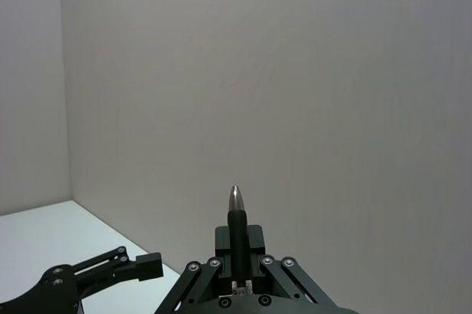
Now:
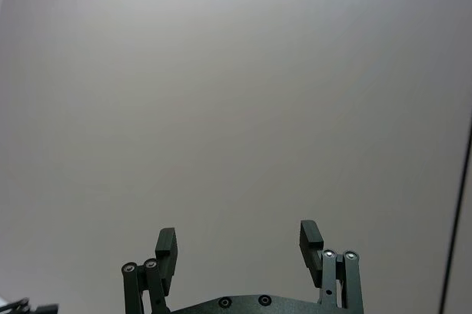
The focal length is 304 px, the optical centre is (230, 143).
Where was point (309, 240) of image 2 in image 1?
on the gripper
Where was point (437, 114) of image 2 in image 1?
out of view
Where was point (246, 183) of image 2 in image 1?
[392, 75]
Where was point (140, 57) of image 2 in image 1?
out of view
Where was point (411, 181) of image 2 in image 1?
out of view
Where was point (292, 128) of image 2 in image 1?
out of view
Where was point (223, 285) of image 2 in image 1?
[371, 227]
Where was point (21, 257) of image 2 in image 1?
[133, 207]
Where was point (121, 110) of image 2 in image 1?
[196, 25]
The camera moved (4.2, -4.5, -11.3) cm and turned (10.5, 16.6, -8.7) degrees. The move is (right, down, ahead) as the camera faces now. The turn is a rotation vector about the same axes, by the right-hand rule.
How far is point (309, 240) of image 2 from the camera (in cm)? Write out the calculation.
Same point in image 1: it moves with the camera, so can't triangulate
Estimated depth ≈ 14.9 cm
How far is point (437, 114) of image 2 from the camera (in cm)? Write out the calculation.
Same point in image 1: out of view, so can't triangulate
Estimated depth ≈ 31.4 cm
